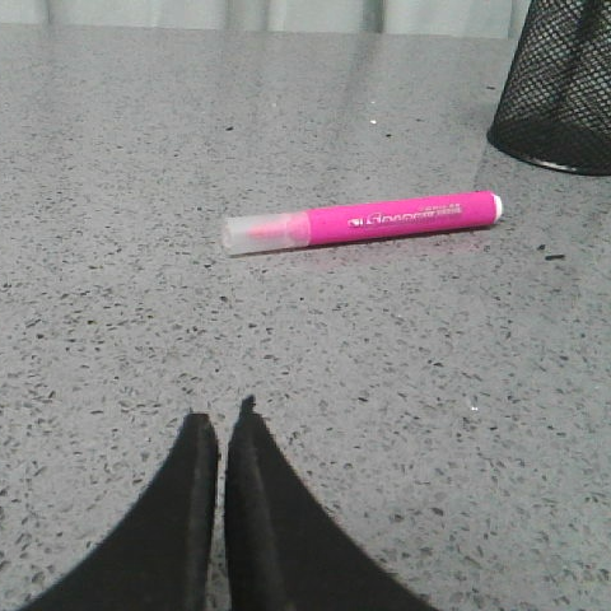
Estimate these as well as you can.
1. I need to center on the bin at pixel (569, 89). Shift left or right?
Right.
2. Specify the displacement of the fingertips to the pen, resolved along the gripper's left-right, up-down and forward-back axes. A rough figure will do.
2 inches right, 0 inches up, 6 inches forward.
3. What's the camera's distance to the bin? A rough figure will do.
13 inches.
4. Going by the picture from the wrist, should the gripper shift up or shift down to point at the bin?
Up.
